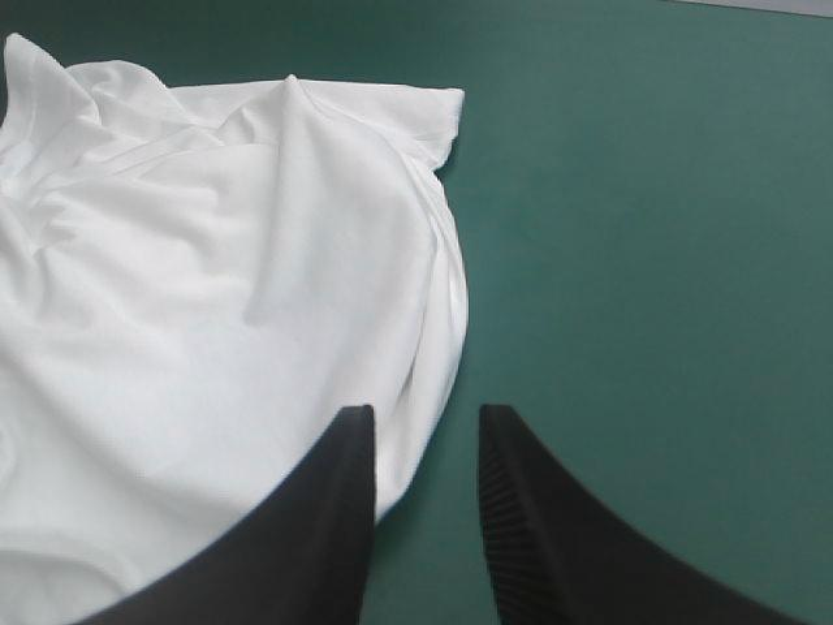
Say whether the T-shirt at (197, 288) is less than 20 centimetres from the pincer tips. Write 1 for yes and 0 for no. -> 0
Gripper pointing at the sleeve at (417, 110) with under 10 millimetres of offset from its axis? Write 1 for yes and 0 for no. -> 0
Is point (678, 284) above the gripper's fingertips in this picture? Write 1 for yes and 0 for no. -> 1
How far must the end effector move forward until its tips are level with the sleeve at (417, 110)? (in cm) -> 34.6 centimetres
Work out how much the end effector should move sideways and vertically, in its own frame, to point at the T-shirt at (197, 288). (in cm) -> left by 12.0 centimetres and down by 5.4 centimetres
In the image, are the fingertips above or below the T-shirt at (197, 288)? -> below
